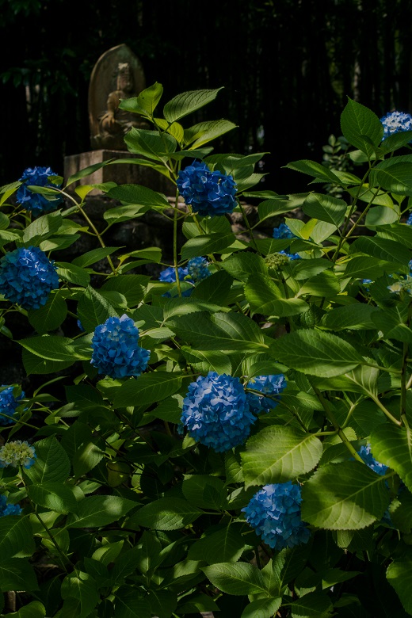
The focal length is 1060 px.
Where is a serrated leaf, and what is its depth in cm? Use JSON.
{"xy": [344, 497], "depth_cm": 192.3}
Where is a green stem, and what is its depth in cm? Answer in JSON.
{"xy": [334, 421], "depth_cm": 208.4}
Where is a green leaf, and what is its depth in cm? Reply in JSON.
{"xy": [219, 332], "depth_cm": 210.7}
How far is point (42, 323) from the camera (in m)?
2.60
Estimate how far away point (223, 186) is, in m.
2.38
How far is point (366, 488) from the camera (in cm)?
193.8
